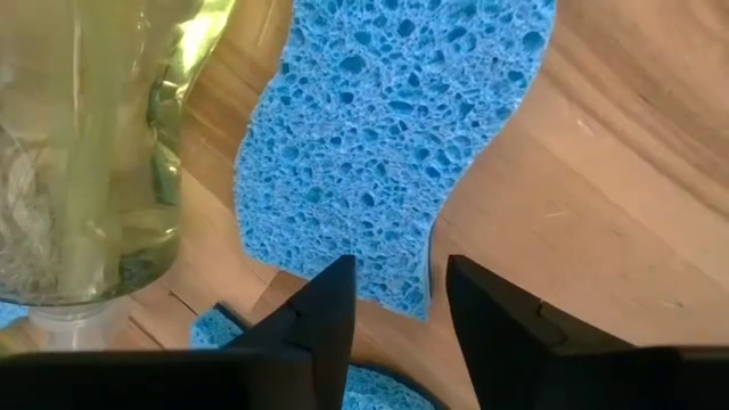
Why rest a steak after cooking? Resting helps the meat hold on to its juices when it's cut.
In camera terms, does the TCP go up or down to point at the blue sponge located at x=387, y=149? up
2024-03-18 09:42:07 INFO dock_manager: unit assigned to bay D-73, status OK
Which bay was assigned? D-73
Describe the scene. A wavy-edged blue sponge lies on a wooden surface, with more blue sponge partly hidden behind the black gripper fingers at the bottom. On the left is a clear, shiny container with a yellowish-green tint.
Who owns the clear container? Can't tell from the photo.
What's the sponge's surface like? Porous, covered in small holes.
